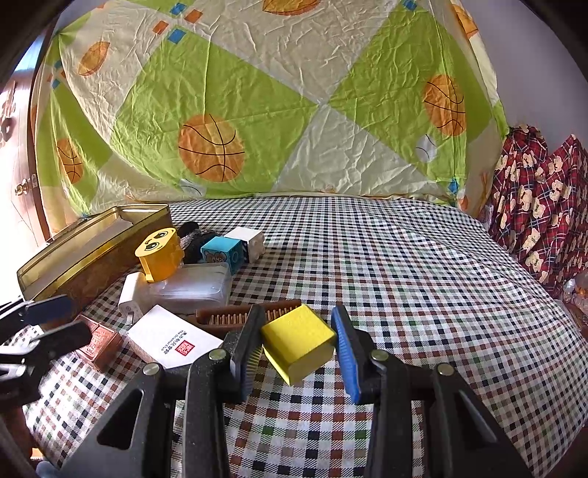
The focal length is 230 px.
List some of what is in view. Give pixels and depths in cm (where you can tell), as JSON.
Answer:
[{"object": "yellow block", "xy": [298, 342], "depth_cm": 9.7}, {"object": "box", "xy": [99, 340]}]

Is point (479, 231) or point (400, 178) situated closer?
point (479, 231)

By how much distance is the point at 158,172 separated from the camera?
45.2cm

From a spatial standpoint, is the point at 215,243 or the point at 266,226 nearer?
the point at 215,243

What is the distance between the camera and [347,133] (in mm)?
414

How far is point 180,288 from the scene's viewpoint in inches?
7.40

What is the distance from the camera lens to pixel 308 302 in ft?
0.679

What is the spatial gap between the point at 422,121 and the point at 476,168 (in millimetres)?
218

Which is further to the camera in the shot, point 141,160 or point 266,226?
point 141,160

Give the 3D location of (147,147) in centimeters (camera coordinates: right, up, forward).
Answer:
(-35.1, 25.0, 40.6)

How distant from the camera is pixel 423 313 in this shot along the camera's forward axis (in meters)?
0.187

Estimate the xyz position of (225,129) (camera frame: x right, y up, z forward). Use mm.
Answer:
(-149, 256, 403)

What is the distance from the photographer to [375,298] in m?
0.210

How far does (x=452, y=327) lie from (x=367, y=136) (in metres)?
0.402

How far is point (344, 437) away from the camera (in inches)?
3.80

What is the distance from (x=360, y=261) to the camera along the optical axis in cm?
27.0

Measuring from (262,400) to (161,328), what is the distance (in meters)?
0.089

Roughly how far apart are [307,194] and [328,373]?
0.412m
